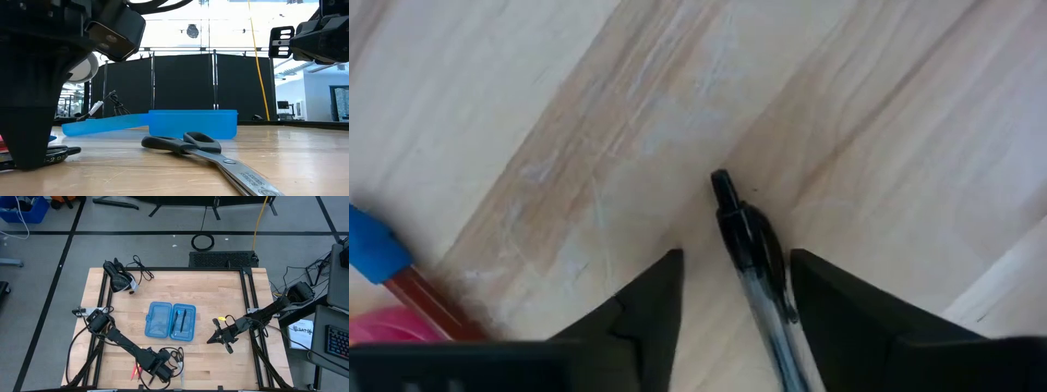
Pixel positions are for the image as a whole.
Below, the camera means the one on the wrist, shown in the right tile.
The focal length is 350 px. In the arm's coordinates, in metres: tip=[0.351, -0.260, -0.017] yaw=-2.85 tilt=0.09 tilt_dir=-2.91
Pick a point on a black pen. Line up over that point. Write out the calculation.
Black pen: at (752, 256)
Going straight down, the gripper lands at: (733, 261)
Gap right in the picture ≈ 0.003 m
Gap up in the picture ≈ 0.009 m
Picture right, in the arm's axes = (cos(yaw), sin(yaw)) = (cos(-2.85), sin(-2.85)) = (-0.958, -0.287)
Picture up, in the arm's axes = (-sin(yaw), cos(yaw)) = (0.287, -0.958)
Move = gap right · picture right + gap up · picture up = 0.003 · (-0.958, -0.287) + 0.009 · (0.287, -0.958) = (0.000, -0.009) m
New position = tip + move = (0.351, -0.260) + (0.000, -0.009) = (0.351, -0.269) m
Distance to move = √(0.000² + (-0.009)²) = 0.009 m
Lined up before the move (within 0.02 m)? 0.009 < 0.02, so yes
